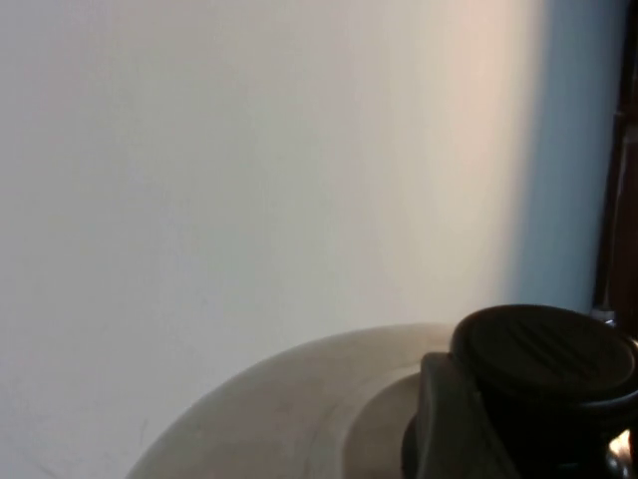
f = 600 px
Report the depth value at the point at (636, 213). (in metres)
About 3.131 metres from the camera.
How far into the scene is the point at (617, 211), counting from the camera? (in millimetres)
The point at (617, 211) sits about 3082 millimetres away.
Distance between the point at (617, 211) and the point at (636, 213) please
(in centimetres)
roughly 13.2 centimetres
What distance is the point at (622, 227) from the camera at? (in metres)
About 3.034 metres.
